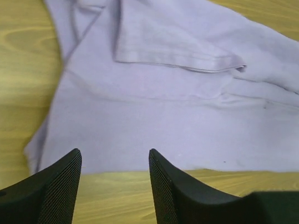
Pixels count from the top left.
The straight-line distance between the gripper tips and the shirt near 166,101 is 6.4 inches.
